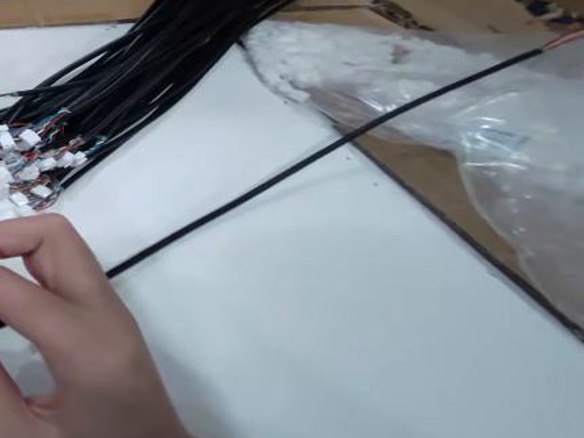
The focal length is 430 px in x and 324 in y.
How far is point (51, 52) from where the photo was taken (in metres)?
0.350

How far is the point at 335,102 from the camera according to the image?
0.423m

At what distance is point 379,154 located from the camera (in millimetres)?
432

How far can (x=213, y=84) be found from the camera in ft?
1.362

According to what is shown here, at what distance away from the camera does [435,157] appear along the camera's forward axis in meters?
0.450

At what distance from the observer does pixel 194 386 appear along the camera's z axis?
0.858ft

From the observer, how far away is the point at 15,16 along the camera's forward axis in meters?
0.350

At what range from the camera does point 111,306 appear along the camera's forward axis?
16.2 cm

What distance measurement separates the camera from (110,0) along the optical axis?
426 millimetres
